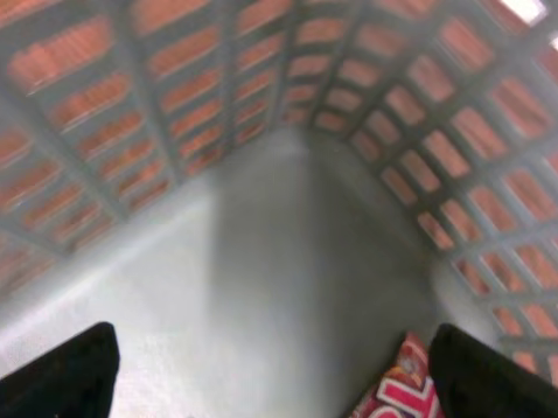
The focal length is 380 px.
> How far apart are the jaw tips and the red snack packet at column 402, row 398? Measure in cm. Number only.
16.6
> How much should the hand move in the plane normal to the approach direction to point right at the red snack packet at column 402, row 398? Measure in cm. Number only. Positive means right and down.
[7.7, 12.4]
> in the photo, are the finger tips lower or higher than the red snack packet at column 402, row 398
higher
